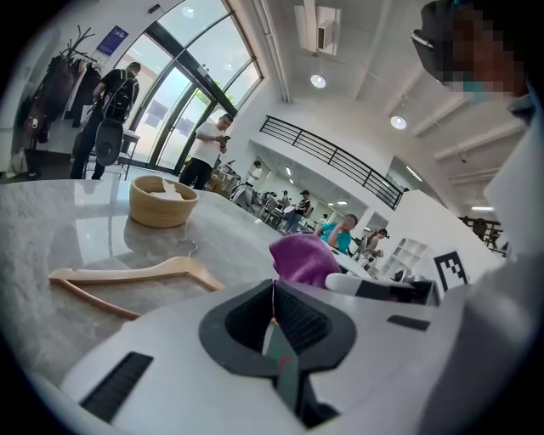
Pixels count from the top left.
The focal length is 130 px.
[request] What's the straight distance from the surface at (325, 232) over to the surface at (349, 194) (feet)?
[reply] 10.7 ft
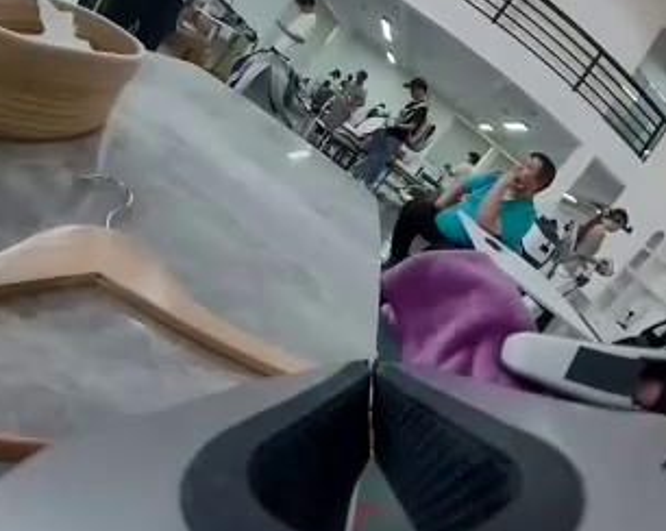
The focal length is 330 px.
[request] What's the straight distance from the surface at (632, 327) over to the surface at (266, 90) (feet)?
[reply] 12.9 ft
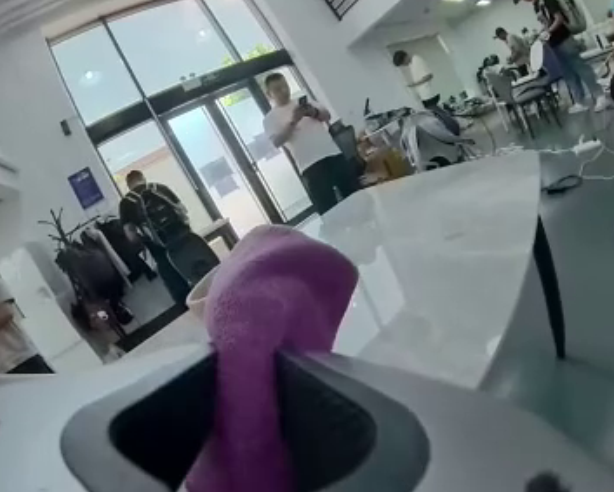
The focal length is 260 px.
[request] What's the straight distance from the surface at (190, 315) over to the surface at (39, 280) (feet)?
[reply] 8.4 ft
